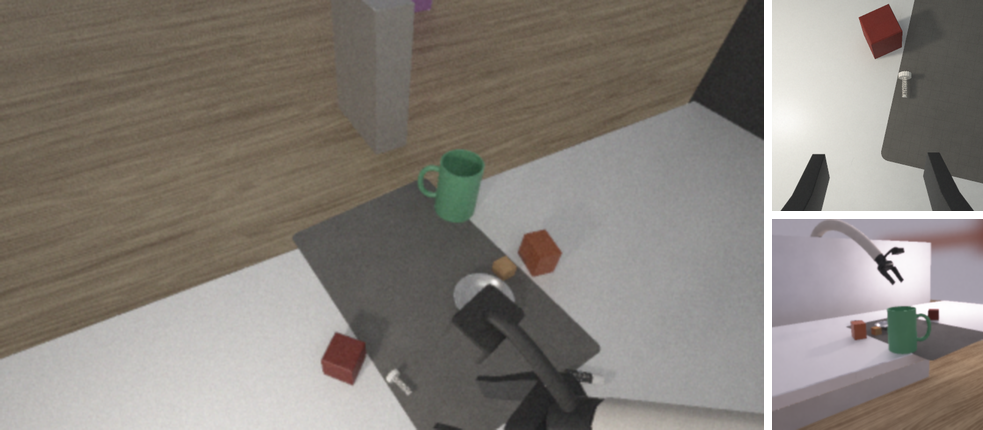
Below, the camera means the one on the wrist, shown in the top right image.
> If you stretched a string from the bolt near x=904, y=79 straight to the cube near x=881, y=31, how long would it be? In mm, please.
I get 72 millimeters.
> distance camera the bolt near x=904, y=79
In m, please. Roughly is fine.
0.28 meters, roughly.
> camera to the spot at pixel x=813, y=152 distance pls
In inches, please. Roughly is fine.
Roughly 11 inches from the viewpoint.
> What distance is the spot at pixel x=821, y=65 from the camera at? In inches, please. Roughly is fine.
Somewhere near 12 inches.
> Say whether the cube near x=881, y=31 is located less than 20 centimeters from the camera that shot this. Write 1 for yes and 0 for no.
0
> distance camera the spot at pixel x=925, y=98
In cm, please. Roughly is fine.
About 29 centimeters from the camera.
